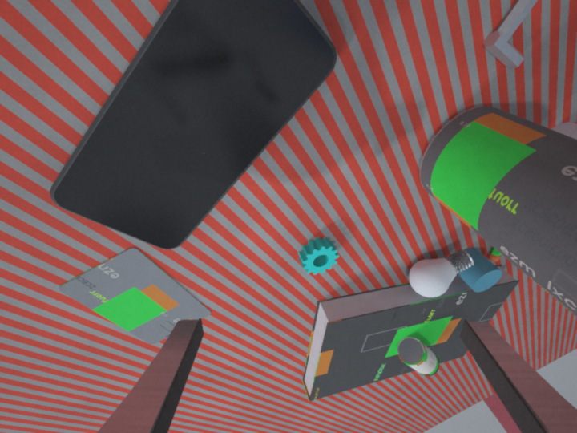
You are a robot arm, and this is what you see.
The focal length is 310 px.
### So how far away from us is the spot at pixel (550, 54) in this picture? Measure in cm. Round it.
about 19 centimetres

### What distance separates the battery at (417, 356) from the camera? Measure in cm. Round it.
about 29 centimetres

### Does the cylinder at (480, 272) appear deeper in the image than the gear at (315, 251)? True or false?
true

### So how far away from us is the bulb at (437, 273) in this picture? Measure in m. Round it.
about 0.25 metres

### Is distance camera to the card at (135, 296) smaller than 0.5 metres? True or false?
true

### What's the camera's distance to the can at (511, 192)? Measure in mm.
about 148 millimetres

